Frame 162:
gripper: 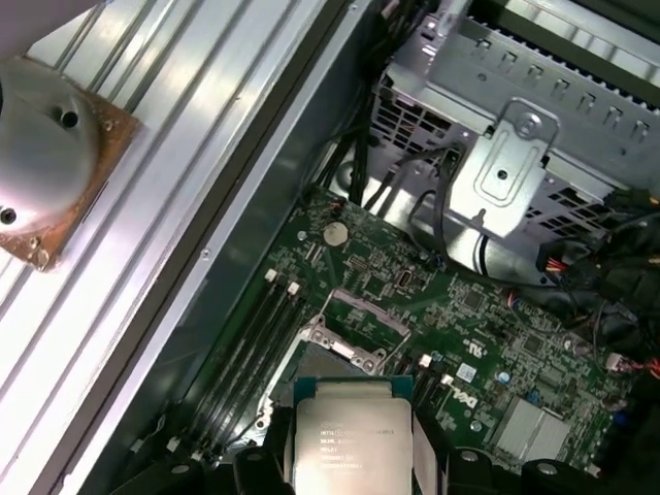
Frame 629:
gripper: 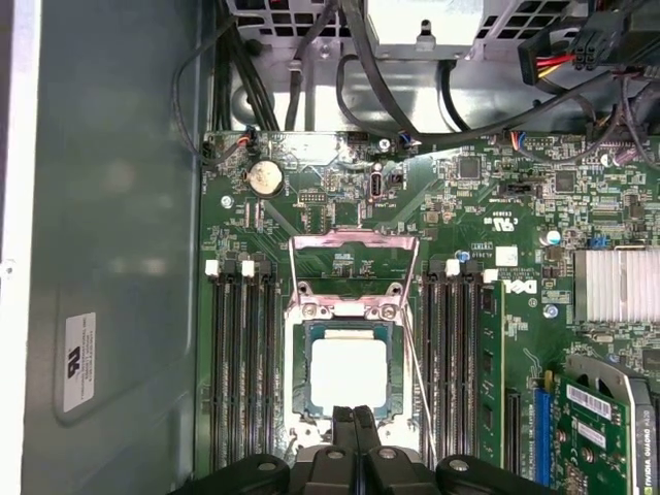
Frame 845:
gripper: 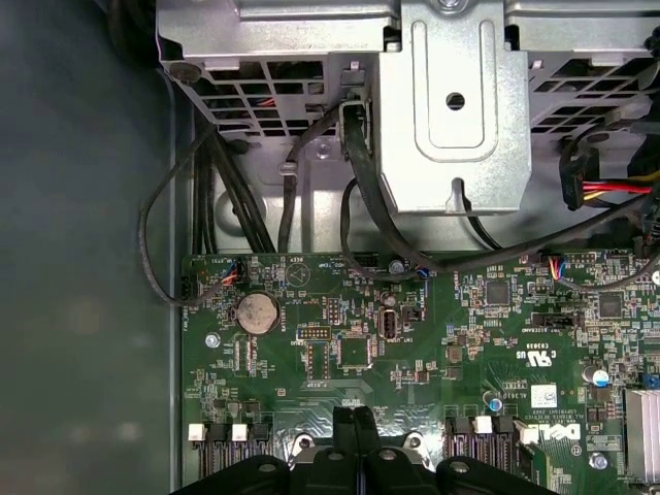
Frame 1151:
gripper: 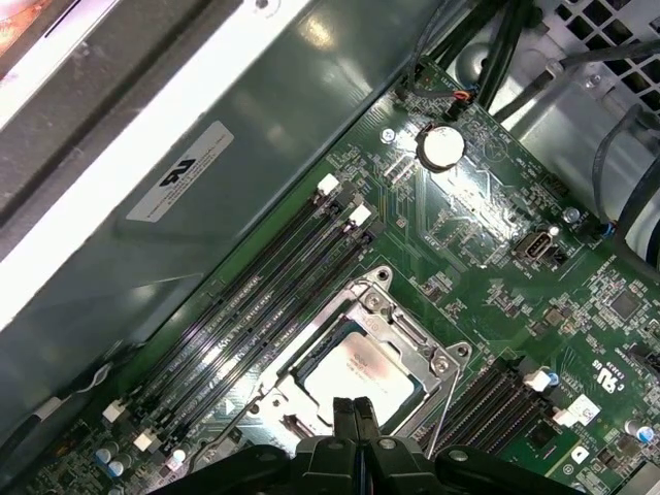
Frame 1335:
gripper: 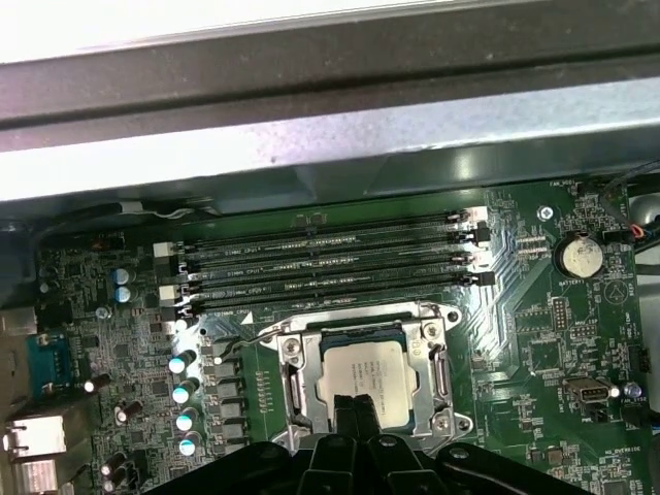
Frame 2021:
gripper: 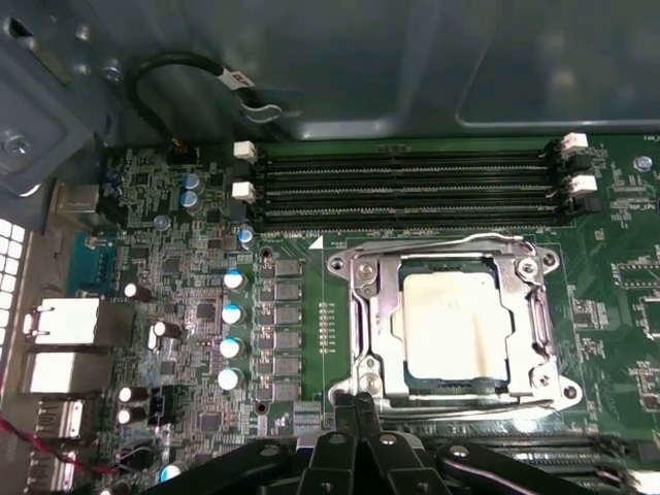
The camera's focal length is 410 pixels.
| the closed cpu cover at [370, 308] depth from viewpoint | 17 centimeters |
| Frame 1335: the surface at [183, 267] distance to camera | 19 centimeters |
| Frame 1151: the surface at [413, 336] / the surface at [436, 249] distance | 5 centimeters |
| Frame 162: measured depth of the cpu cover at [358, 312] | 33 centimeters |
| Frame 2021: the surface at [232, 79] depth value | 16 centimeters |
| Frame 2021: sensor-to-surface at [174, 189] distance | 20 centimeters |
